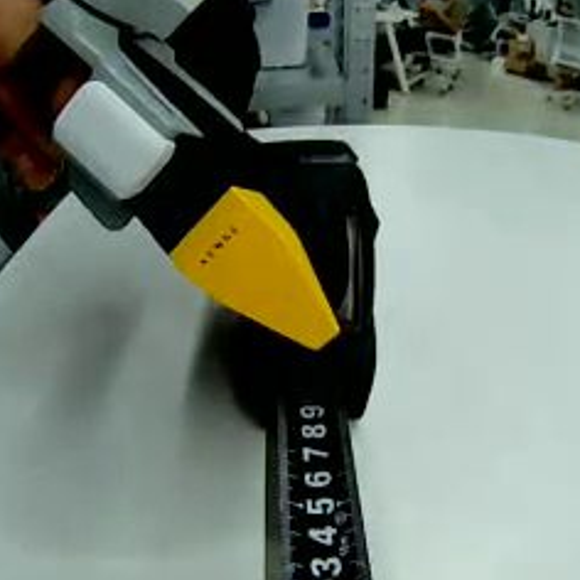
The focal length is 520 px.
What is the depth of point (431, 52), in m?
3.58
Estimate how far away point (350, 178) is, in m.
0.16
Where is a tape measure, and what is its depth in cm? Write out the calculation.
Location: (313, 492)
Edges: (281, 548), (364, 538)
Span in pixels = sqrt((364 - 281)^2 + (548 - 538)^2) = 84 px
Actual span ≈ 2.1 cm
Distance = focal length * actual span / span in pixels = 520 * 2.1 / 84 = 13.0 cm
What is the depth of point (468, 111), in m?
3.10
